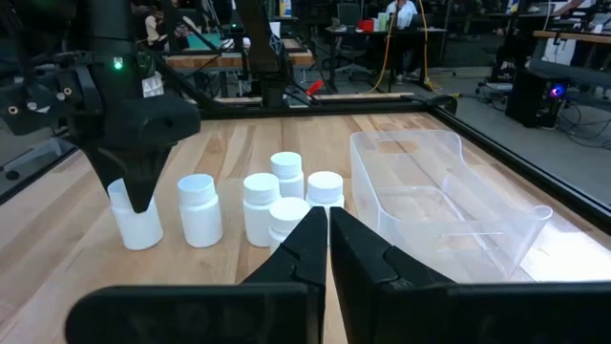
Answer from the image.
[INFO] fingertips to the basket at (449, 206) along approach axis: 258 millimetres.
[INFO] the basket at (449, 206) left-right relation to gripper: Right.
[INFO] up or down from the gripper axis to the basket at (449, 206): Down.
